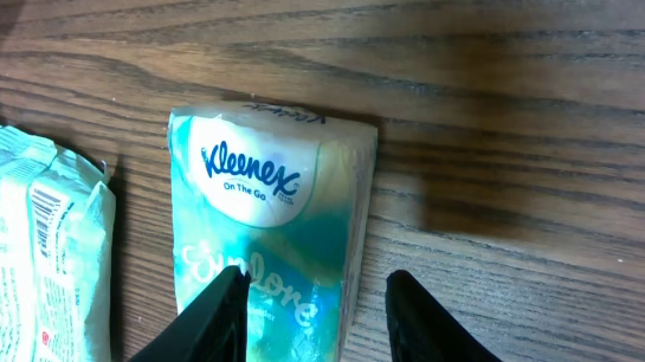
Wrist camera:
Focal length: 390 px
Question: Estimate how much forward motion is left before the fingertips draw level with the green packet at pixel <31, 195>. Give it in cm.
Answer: I'd say 4.5 centimeters.

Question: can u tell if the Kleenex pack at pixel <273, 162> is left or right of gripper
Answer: Pretty sure it's left.

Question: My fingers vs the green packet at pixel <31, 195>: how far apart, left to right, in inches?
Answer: Roughly 4.2 inches to the left.

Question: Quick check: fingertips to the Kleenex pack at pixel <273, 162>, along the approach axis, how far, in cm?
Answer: Close to 0.6 centimeters.

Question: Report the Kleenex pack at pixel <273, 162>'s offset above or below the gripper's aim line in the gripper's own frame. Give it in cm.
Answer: Shift 3.2 centimeters up.

